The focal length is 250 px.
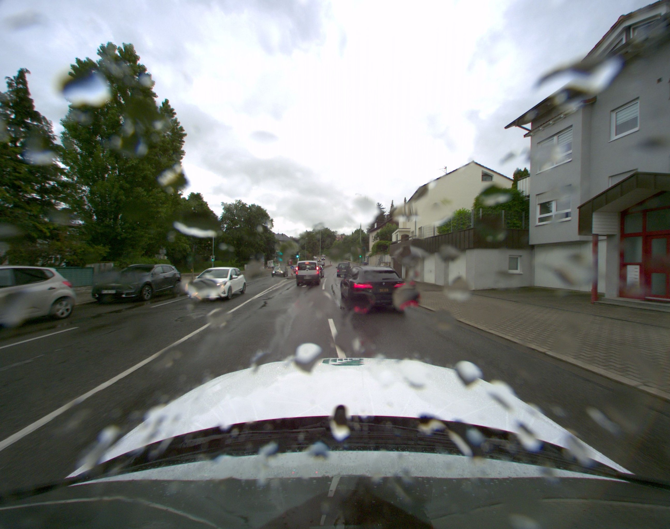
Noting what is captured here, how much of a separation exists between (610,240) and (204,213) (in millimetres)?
65937

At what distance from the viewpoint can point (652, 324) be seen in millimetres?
5742

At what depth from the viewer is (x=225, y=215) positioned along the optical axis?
191 ft

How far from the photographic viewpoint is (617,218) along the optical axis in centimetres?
863

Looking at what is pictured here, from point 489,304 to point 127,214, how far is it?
64.1 feet

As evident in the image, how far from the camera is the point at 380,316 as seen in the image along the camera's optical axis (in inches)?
289

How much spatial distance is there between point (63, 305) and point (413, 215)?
31.6 m

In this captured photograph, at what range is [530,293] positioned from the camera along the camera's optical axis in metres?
11.5

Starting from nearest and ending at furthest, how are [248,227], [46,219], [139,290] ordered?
[139,290] < [46,219] < [248,227]

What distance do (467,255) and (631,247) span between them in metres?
6.27

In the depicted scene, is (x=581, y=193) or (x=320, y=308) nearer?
(x=320, y=308)

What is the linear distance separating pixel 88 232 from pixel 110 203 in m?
2.33

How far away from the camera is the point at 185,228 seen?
24037mm

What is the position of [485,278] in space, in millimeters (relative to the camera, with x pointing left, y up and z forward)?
(-7981, -814, 13711)

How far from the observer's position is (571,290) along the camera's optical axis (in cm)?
1174

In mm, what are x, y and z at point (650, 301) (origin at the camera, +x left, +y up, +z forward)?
(-9342, -1126, 7542)

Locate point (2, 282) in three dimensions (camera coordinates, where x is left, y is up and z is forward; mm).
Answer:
(8560, -487, 6373)

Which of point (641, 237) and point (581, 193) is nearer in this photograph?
point (641, 237)

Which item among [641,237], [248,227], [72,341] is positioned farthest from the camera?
[248,227]

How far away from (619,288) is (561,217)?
25.6 ft

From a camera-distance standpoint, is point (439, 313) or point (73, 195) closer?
point (439, 313)

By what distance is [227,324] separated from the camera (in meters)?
6.58

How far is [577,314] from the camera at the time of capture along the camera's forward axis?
7026 mm
